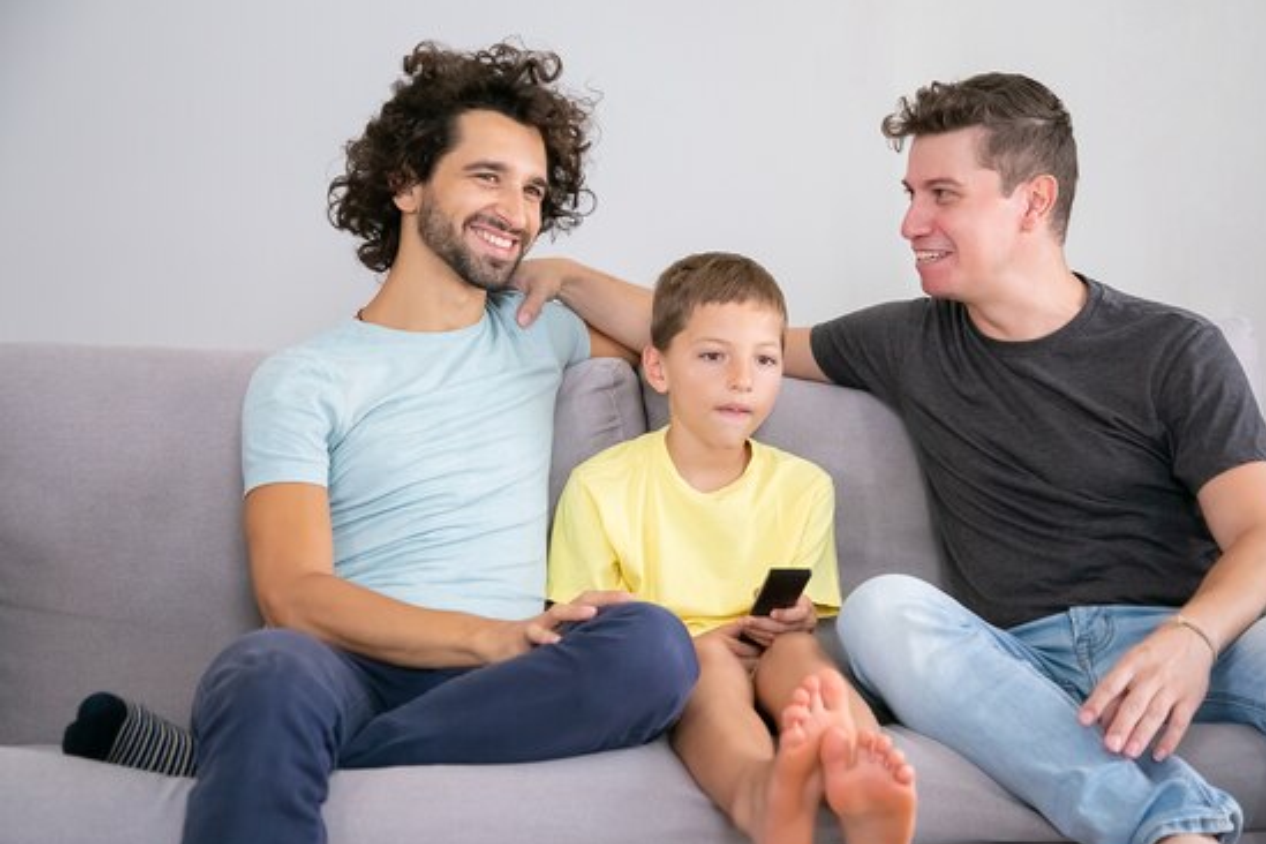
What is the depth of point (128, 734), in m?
1.553
